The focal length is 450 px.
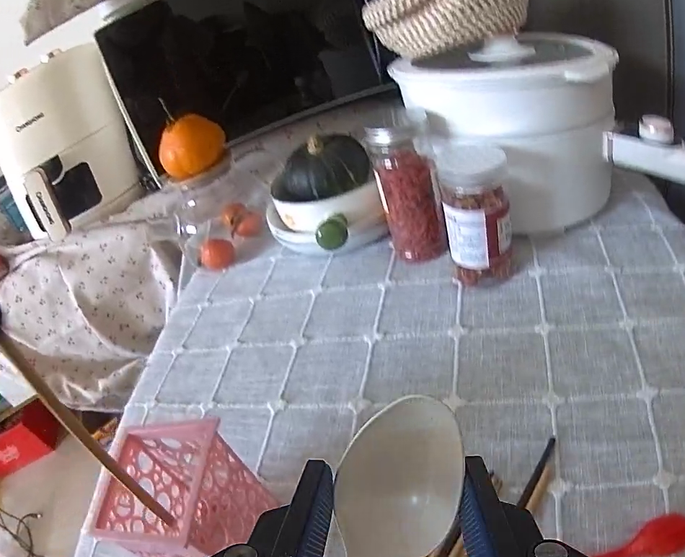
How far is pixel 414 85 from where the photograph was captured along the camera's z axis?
38.4 cm

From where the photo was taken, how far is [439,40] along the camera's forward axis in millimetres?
369

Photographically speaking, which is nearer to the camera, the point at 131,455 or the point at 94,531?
the point at 94,531

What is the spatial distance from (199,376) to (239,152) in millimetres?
324

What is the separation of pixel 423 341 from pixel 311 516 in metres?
0.28

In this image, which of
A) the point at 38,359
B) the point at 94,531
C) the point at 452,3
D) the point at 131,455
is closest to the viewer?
the point at 94,531

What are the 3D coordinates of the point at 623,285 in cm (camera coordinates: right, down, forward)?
(24.4, -0.3, 33.6)

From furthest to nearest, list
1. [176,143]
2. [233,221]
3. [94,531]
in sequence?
1. [233,221]
2. [176,143]
3. [94,531]

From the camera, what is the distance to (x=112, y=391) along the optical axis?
0.68 m

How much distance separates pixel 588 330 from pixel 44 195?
67.6 centimetres

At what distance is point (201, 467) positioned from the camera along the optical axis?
0.672ft

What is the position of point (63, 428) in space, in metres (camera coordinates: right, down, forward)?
(-0.711, 0.331, 0.904)

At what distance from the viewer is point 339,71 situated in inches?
22.45

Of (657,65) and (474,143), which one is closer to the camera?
(474,143)

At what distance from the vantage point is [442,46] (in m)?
0.38

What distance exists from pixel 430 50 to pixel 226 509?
0.41 m

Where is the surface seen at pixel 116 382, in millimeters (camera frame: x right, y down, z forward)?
(-392, 159, 678)

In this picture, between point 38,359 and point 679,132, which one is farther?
point 38,359

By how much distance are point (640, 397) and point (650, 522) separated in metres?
0.10

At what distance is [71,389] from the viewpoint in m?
0.65

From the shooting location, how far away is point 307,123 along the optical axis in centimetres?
60.9

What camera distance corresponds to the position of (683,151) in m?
0.30

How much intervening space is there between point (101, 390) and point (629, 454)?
748 mm
